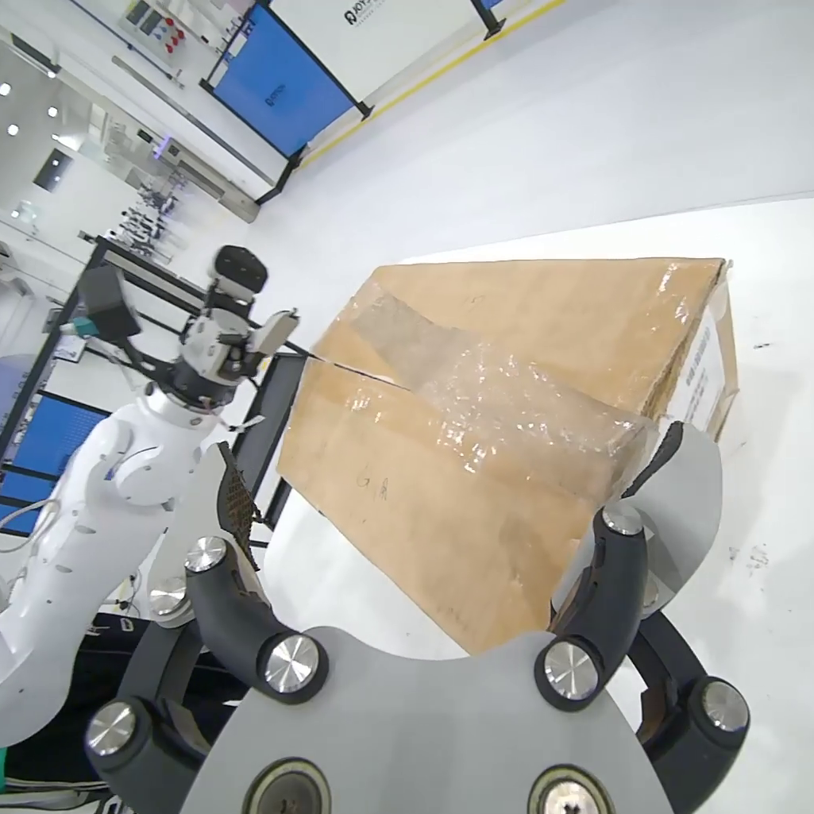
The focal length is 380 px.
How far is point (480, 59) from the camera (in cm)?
227.9
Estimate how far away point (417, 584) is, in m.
0.240
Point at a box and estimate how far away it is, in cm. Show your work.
Location: (468, 411)
Edges: (365, 555), (629, 259)
Size in pixels = √((629 − 365)² + (555 − 259)²) = 397 px
True size ≈ 25.8 cm
Depth = focal length × true size / size in pixels = 380 × 25.8 / 397 = 24.7 cm
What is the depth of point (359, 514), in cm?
29.2
